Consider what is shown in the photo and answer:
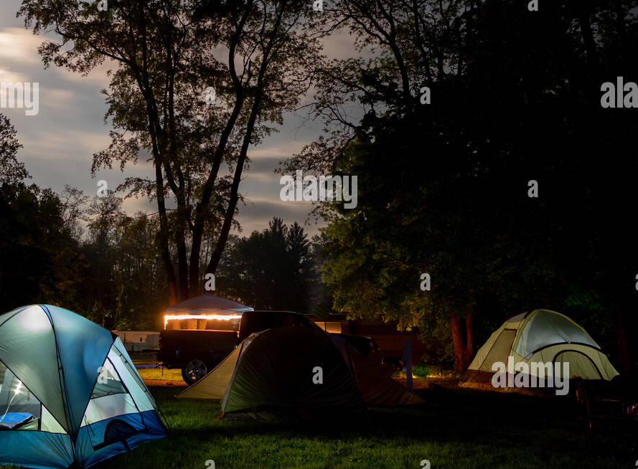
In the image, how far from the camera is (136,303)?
60571 millimetres

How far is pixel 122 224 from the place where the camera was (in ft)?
74.8

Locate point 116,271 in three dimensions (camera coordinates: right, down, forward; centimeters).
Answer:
(-2236, 409, 6695)

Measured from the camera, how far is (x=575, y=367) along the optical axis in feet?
46.1

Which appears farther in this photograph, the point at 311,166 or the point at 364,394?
the point at 311,166

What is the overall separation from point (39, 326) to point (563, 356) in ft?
36.7

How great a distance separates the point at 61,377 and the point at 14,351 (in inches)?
29.5

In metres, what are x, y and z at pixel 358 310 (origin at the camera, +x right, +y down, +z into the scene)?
(1.52, 2.91, 23.28)

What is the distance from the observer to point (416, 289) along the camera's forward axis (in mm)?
20039

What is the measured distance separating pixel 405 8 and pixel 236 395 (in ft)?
50.2

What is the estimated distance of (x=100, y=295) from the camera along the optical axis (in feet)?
180

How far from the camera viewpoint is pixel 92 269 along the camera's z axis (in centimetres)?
6151

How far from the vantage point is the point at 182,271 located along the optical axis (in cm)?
2370

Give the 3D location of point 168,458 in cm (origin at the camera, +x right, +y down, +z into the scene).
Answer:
(-191, 284, 771)

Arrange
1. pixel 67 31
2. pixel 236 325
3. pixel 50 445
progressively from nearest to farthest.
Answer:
1. pixel 50 445
2. pixel 236 325
3. pixel 67 31

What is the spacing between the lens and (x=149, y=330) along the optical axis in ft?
204

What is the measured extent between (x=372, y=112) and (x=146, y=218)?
10.6m

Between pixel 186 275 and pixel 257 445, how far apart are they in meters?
15.7

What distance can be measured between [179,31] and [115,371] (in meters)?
18.2

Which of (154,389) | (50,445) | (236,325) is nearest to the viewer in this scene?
(50,445)

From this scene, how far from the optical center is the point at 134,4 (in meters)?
23.2

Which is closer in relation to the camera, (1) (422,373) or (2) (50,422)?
(2) (50,422)

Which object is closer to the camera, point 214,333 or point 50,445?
point 50,445
